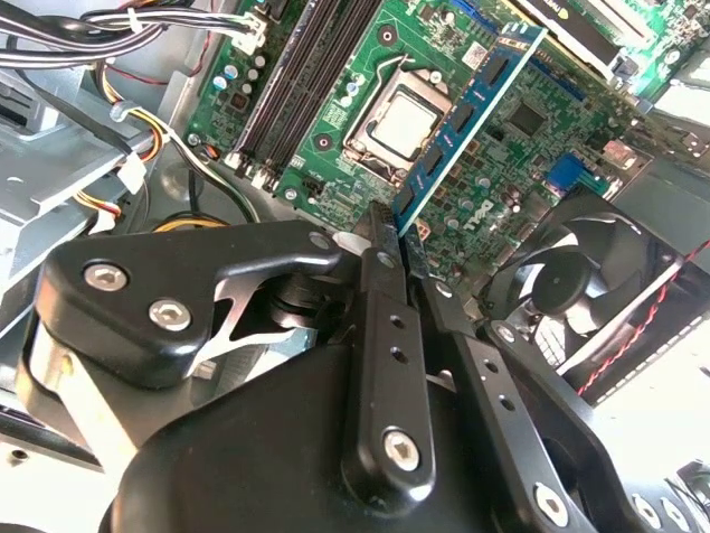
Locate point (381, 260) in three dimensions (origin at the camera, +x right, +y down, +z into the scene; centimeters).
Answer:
(0.7, -0.2, 12.4)

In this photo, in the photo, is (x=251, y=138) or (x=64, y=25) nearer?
(x=64, y=25)

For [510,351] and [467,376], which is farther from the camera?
[510,351]

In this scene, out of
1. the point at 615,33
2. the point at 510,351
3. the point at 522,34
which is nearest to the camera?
the point at 510,351

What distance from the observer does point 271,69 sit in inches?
10.48

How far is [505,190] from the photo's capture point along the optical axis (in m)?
0.310

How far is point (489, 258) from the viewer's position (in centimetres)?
33.8

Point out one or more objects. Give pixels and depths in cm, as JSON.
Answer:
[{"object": "motherboard", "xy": [533, 122], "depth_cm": 28.6}, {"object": "ram", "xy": [466, 104], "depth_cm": 14.7}, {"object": "black fan", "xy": [578, 279], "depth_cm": 22.2}]

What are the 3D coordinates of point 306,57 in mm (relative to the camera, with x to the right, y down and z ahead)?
(-29, -124, 261)

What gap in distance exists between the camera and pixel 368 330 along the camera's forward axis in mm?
86

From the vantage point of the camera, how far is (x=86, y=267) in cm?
7.2

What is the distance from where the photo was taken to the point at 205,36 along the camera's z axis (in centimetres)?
26.8

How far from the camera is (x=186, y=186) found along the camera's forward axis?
12.46 inches

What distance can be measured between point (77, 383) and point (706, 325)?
0.702 ft

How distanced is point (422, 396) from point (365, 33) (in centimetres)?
24.2

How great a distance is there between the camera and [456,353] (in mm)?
97

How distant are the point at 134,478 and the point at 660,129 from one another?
273 mm

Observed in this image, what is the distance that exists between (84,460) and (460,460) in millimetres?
209
